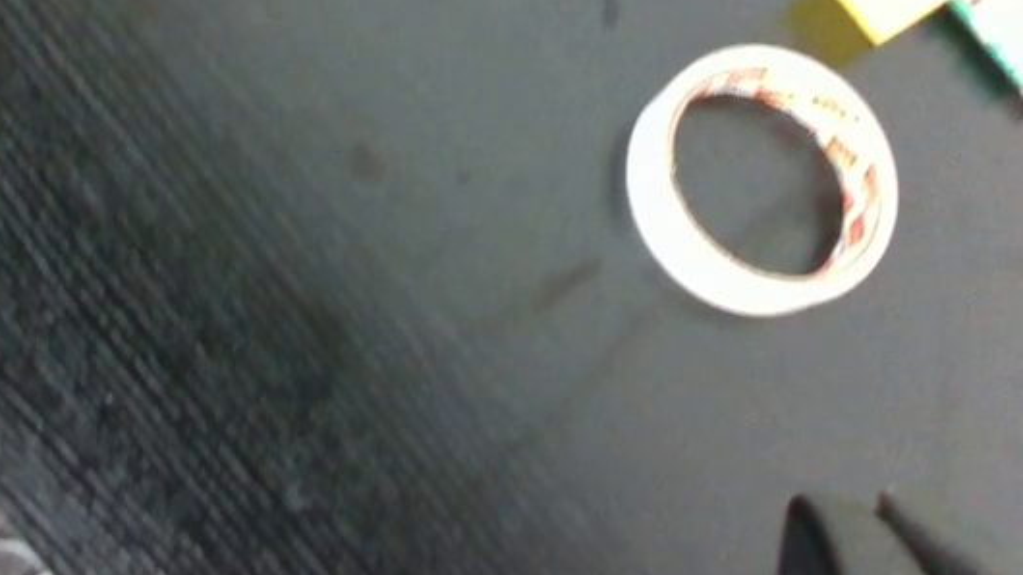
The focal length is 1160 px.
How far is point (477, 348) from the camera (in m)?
0.387
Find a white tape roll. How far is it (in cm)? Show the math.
Pixel: (784, 80)
Edges: (666, 86), (861, 281)
Apparent size = √((861 - 666)² + (281 - 86)²) = 276 px
Physical size ≈ 9.6 cm
Distance = focal length × physical size / apparent size = 1160 × 9.6 / 276 = 40.3 cm
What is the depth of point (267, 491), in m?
0.360
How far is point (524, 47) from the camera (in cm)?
41.7
